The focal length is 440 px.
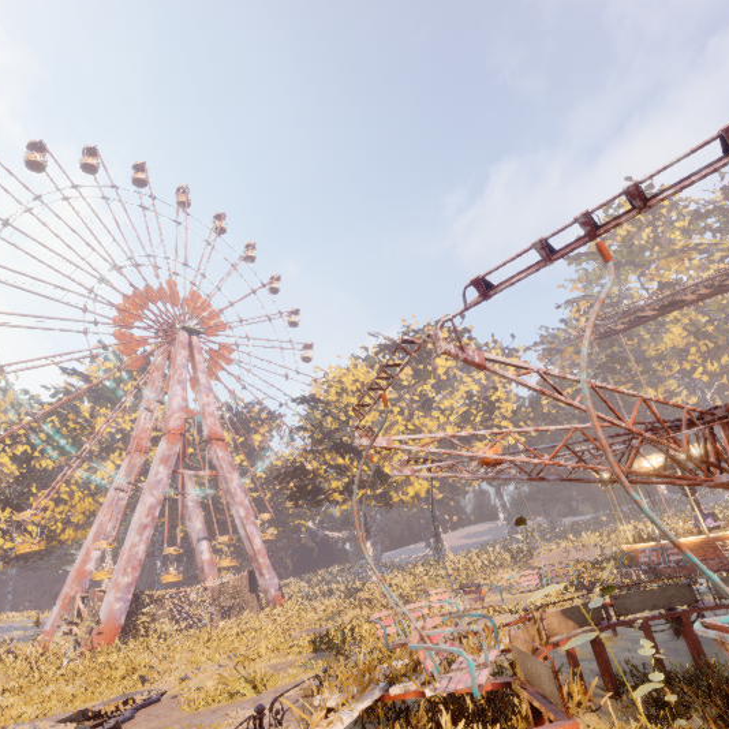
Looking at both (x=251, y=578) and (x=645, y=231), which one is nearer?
(x=251, y=578)

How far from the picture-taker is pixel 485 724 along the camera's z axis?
19.2 feet

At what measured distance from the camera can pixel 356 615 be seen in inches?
1144

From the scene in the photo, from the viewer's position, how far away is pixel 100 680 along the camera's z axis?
16571 mm

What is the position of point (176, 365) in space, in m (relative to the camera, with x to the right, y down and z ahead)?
(-17.75, 0.17, 40.75)

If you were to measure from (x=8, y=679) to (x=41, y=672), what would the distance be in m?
2.61

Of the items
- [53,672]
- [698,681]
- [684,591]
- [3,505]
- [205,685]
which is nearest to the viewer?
[698,681]

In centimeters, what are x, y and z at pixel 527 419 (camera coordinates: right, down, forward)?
(2872, 998, 7783)

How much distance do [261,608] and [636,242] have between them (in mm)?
63452

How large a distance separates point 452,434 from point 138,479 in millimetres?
66945

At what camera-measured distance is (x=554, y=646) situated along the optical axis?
7.01m

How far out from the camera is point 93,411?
221ft

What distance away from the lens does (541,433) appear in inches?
2969

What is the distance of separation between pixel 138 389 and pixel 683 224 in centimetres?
6727

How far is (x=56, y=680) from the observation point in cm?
1764

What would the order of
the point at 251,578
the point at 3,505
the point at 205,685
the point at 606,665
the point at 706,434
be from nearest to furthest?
the point at 706,434 < the point at 606,665 < the point at 205,685 < the point at 3,505 < the point at 251,578

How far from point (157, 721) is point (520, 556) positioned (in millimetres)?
35283

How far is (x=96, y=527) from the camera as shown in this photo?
35.1 m

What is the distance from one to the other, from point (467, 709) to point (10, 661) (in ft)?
81.7

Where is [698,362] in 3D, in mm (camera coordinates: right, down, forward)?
(37969, -103, 50723)

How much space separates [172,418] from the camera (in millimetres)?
37409

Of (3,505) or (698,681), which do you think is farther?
(3,505)

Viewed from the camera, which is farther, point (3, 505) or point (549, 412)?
point (549, 412)
